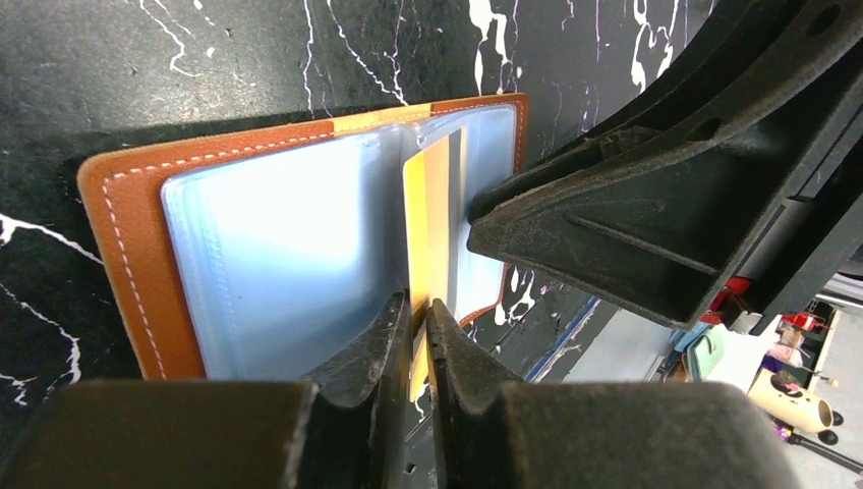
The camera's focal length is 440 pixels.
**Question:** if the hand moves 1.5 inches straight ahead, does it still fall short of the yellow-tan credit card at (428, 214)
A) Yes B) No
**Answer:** B

